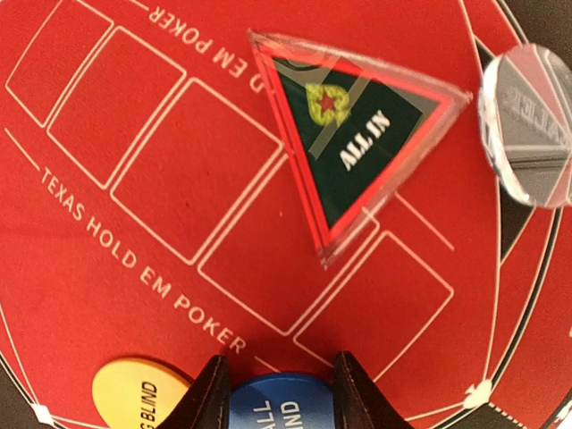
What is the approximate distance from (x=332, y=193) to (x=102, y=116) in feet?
0.25

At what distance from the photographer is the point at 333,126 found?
83 mm

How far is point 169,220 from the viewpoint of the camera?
90 mm

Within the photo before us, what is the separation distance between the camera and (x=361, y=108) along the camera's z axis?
82 mm

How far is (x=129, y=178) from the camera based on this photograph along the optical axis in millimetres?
88

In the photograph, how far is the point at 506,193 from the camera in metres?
0.09

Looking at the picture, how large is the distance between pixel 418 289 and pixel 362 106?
0.06 m

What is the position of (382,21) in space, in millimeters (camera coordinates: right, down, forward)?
(34, -62, 83)

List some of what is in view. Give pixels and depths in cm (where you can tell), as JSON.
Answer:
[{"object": "orange disc", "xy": [138, 393], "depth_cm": 9.4}, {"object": "blue button disc", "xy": [281, 409], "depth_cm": 9.2}, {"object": "clear round disc", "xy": [532, 125]}]

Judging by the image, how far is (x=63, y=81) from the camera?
0.09m

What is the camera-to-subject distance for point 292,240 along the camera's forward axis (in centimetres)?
9.0

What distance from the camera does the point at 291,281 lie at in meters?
0.09

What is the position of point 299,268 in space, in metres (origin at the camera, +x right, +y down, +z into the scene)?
(0.006, 0.017, 0.091)

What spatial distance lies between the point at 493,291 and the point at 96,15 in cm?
17.6

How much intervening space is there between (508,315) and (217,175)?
11.9cm
